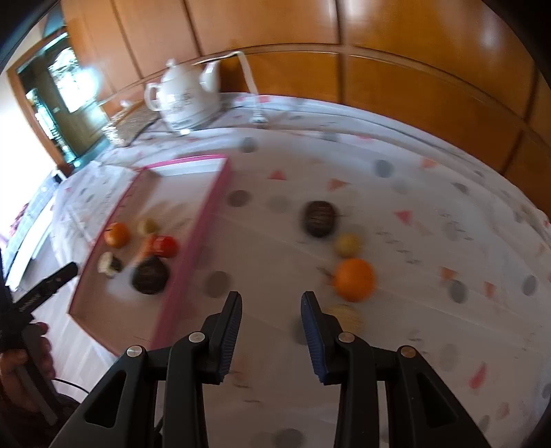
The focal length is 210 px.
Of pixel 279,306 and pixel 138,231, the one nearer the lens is pixel 279,306.
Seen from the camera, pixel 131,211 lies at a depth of 30.8 centimetres.
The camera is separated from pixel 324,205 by 23.0 centimetres.
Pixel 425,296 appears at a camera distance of 17.8 centimetres.
